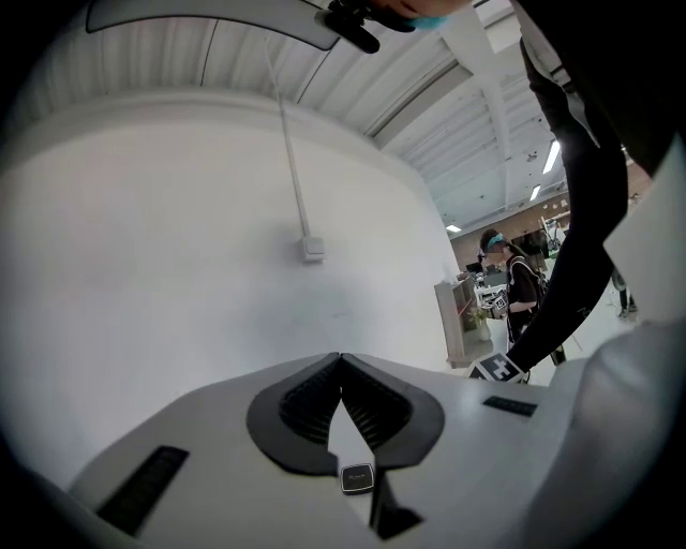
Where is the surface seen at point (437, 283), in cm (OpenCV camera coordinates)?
(82.7, 7.5, 126.5)

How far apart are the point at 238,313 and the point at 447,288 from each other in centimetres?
130.1

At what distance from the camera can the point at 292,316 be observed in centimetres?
51.6

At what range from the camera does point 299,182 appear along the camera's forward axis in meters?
0.674

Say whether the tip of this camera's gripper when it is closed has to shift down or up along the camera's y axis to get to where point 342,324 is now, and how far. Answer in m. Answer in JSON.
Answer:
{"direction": "down", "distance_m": 0.142}

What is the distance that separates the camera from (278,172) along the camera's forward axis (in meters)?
0.622

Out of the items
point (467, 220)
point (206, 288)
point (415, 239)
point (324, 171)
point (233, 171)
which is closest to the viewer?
point (206, 288)

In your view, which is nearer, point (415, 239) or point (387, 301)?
point (387, 301)

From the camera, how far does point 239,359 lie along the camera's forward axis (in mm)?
389

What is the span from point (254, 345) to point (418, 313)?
0.922 m

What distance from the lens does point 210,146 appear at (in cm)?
45.7

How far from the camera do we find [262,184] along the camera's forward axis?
0.565 meters

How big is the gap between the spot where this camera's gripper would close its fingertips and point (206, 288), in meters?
0.481

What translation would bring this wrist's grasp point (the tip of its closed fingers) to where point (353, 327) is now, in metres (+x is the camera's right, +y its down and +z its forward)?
(0.042, 0.164, 0.537)

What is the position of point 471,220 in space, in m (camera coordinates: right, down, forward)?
(4.706, -1.979, 4.787)

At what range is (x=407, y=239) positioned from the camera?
112.4 cm

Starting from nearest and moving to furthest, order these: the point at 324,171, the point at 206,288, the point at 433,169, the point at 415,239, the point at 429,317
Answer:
the point at 206,288 < the point at 324,171 < the point at 429,317 < the point at 415,239 < the point at 433,169

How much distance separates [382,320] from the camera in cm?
75.3

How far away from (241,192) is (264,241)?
0.219 metres

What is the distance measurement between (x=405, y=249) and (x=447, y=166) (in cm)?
218.6

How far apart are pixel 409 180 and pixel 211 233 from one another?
1.921 meters

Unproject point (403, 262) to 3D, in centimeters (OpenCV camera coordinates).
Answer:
(40.2, -8.2, 100.1)

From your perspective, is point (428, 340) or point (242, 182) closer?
point (242, 182)

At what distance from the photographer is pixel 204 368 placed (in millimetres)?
327

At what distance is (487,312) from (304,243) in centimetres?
158.5

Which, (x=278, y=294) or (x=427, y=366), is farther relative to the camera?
(x=427, y=366)

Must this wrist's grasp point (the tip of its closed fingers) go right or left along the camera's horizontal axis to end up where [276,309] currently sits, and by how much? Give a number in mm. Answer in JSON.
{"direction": "left", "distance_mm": 215}
